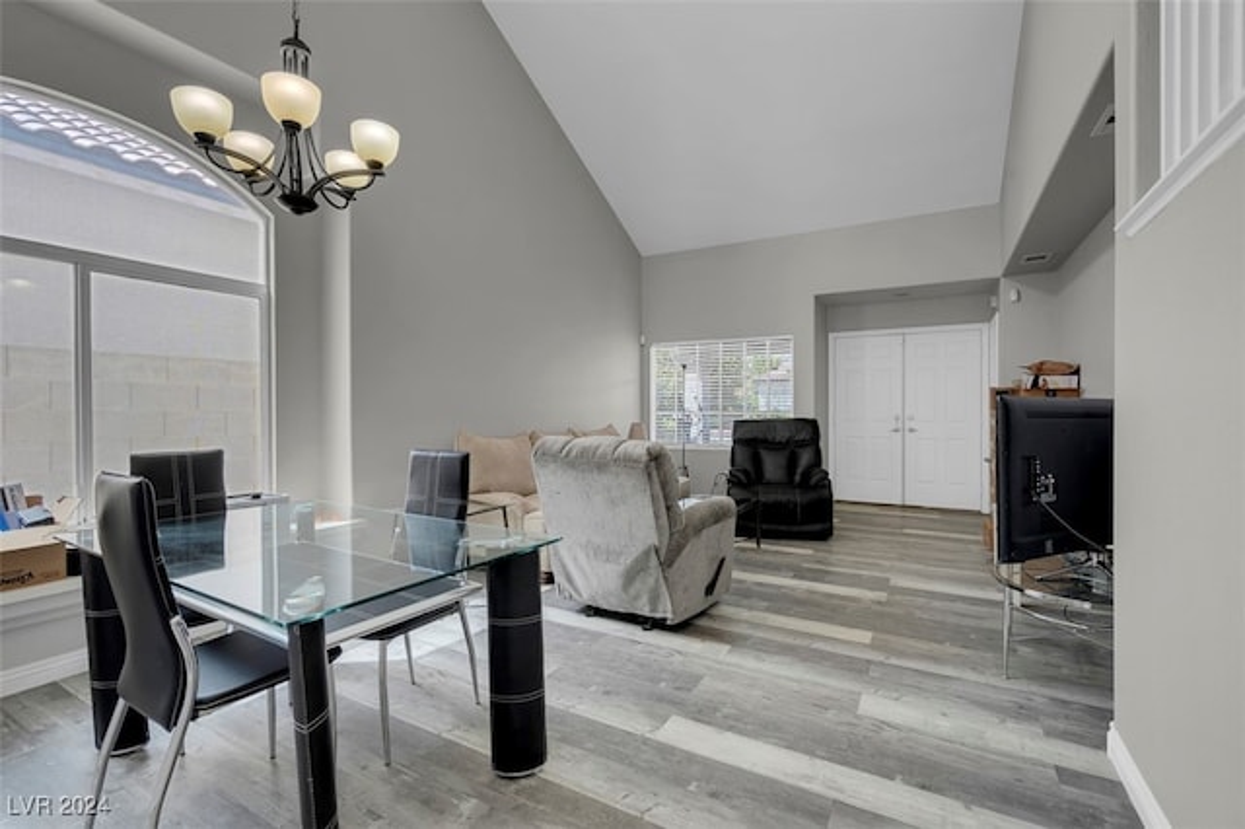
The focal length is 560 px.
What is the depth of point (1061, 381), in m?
4.059
